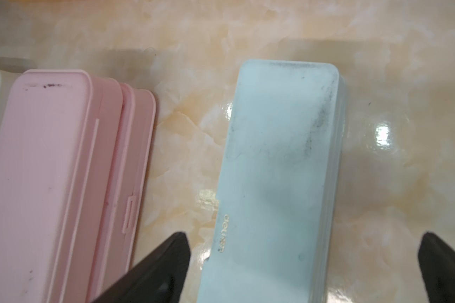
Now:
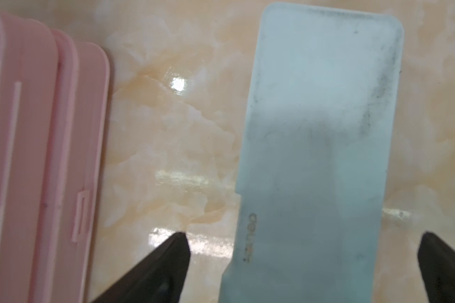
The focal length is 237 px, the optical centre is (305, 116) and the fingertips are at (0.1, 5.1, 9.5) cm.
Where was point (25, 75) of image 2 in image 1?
[101, 114]
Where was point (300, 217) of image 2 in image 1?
[258, 219]
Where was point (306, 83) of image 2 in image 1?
[266, 117]
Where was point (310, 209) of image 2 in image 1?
[265, 214]
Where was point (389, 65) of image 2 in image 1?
[327, 101]
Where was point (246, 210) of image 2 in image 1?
[222, 212]
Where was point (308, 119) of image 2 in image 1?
[266, 144]
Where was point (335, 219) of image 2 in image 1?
[283, 223]
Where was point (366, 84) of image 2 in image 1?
[309, 116]
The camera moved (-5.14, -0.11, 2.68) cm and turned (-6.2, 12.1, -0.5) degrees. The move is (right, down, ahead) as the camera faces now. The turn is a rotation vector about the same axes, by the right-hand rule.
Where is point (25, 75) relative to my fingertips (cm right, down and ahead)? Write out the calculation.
In image 1: (101, 114)
Lens distortion: small
With the camera's turn undone = (101, 114) rotated by (6.2, -12.1, 0.5) degrees = (-10, 82)
Shift in x = -10 - 25 = -35 px
Pixels from centre = -10 - 305 = -315 px
Depth = (focal length * move right - pixels from centre * move ahead) / shift = (237 * (-5.14) - (-315) * 2.68) / (-35) = (-1218.18 - (-844.2)) / (-35) = -373.98 / (-35) = 10.7 cm
Right of the camera: about -12.7 cm
Down from the camera: about -1.7 cm
From the fingertips = (right, down, depth) - fingertips = (-12.7, -1.7, 10.7) - (0.1, 5.1, 9.5) = (-12.8, -6.8, 1.2) cm
Between the fingers? no
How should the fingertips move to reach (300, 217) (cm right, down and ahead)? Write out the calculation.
In image 1: (258, 219)
Lens distortion: small
With the camera's turn undone = (258, 219) rotated by (6.2, -12.1, 0.5) degrees = (205, 195)
Shift in x = 205 - 300 = -95 px
Pixels from centre = 205 - 305 = -100 px
Depth = (focal length * move right - pixels from centre * move ahead) / shift = (237 * (-5.14) - (-100) * 2.68) / (-95) = (-1218.18 - (-268)) / (-95) = -950.18 / (-95) = 10.0 cm
Right of the camera: about -0.2 cm
Down from the camera: about 4.0 cm
From the fingertips = (right, down, depth) - fingertips = (-0.2, 4.0, 10.0) - (0.1, 5.1, 9.5) = (-0.3, -1.1, 0.5) cm
Between the fingers? maybe
